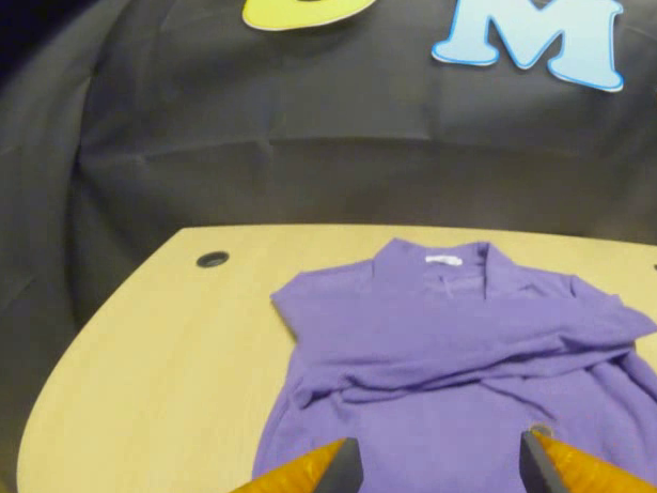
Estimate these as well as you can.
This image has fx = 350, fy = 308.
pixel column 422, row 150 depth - 615 millimeters
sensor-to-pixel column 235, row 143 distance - 684 millimeters
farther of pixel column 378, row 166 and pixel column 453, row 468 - Pixel column 378, row 166
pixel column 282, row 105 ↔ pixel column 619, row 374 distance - 728 millimeters
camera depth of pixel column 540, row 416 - 208 millimeters
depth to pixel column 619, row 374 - 219 millimeters
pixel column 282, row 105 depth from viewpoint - 634 millimeters
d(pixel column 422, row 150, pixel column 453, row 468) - 590 millimeters
